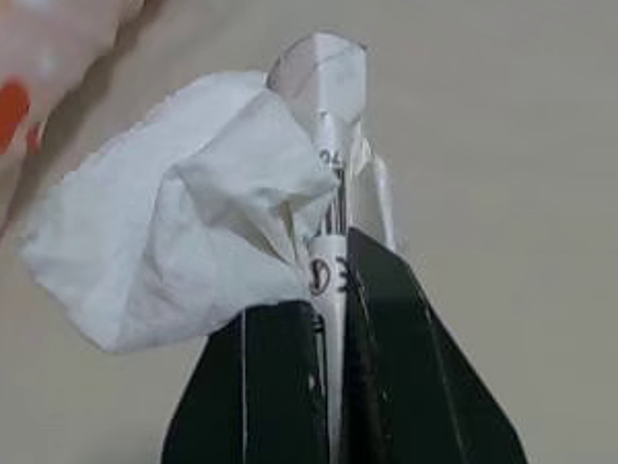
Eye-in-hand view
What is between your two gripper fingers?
A thin whitish strip with dark printed markings is between the gripper fingers.

what's the real distance the spot at (5, 232) to the crumpled white paper at (202, 196)
(Unit: millimeters)
338

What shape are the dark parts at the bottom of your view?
Angular and tapering towards the top

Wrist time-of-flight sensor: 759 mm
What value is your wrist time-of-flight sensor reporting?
The wrist time-of-flight sensor is reporting 759 mm.

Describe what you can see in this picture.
Two dark gripper fingers hold a thin printed strip and crumpled white material above a plain beige-grey surface, with a pale object with orange-red spots at the upper left.

